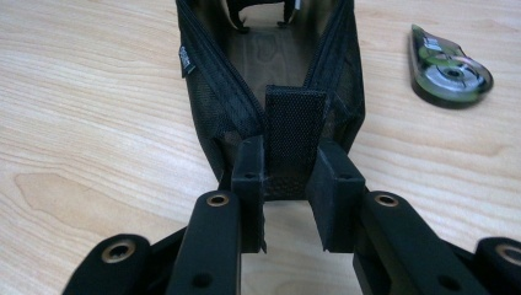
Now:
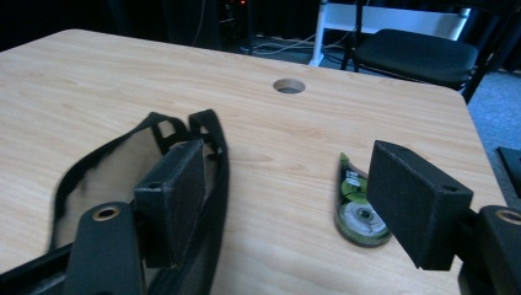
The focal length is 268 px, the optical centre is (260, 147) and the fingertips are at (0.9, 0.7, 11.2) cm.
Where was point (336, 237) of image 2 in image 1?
[416, 101]
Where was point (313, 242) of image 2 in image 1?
[391, 105]
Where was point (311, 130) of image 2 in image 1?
[370, 11]
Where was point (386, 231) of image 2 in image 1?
[486, 85]
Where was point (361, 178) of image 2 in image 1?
[442, 44]
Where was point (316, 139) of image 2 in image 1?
[377, 18]
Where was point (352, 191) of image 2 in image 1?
[433, 54]
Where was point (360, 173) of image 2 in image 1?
[440, 40]
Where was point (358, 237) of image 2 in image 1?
[450, 95]
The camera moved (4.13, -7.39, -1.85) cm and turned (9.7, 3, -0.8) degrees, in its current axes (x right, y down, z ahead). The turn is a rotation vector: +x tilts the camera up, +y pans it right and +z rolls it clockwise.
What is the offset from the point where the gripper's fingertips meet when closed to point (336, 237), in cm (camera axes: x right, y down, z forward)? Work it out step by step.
Same point in image 1: (416, 101)
Lens distortion: small
With the camera's turn undone = (416, 101) rotated by (-9.7, -3, 0.8) degrees = (396, 149)
Disparity in y = 149 - 237 = -88 px
Pixels from centre = 149 - 147 = 2 px
Depth = (focal length * move down - pixels from centre * move ahead) / disparity = (268 * (-7.39) - 2 * (-1.85)) / (-88) = (-1980.52 - (-3.7)) / (-88) = -1976.82 / (-88) = 22.5 cm
Right of the camera = (x - centre x) * depth / focal length = (336 - 260) * 22.5 / 268 = 6.4 cm
Down from the camera = (y - centre y) * depth / focal length = (237 - 147) * 22.5 / 268 = 7.6 cm
Offset = (right, down, depth) - fingertips = (6.4, 7.6, 22.5) - (0.9, 0.7, 11.2) = (5.5, 6.9, 11.3) cm
Would the fingertips close on that exact spot? no
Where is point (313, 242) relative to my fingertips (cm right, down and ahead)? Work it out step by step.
Same point in image 1: (391, 105)
Lens distortion: small
With the camera's turn undone = (391, 105) rotated by (-9.7, -3, 0.8) degrees = (373, 153)
Disparity in y = 153 - 242 = -89 px
Pixels from centre = 153 - 147 = 6 px
Depth = (focal length * move down - pixels from centre * move ahead) / disparity = (268 * (-7.39) - 6 * (-1.85)) / (-89) = (-1980.52 - (-11.1)) / (-89) = -1969.42 / (-89) = 22.1 cm
Right of the camera = (x - centre x) * depth / focal length = (313 - 260) * 22.1 / 268 = 4.4 cm
Down from the camera = (y - centre y) * depth / focal length = (242 - 147) * 22.1 / 268 = 7.8 cm
Offset = (right, down, depth) - fingertips = (4.4, 7.8, 22.1) - (0.9, 0.7, 11.2) = (3.5, 7.1, 10.9) cm
Would the fingertips close on that exact spot? no
